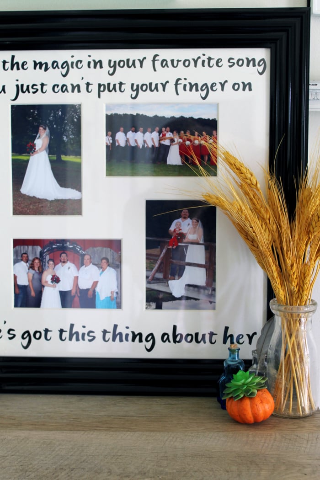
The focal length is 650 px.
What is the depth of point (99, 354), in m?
0.886
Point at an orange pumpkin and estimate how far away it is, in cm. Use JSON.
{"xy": [251, 407], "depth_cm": 78.7}
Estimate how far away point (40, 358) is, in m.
0.887
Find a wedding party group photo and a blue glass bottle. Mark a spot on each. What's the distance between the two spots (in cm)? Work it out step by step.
Wedding party group photo: pixel (161, 140), depth ≈ 86.7 cm
Blue glass bottle: pixel (229, 371), depth ≈ 83.2 cm
Gap across the image ≈ 31.4 cm
Depth gap = 86.7 - 83.2 = 3.5 cm
Total distance = √(gap across the image² + depth gap²) = √(31.4² + 3.5²) = 31.6 cm
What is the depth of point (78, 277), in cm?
88.7
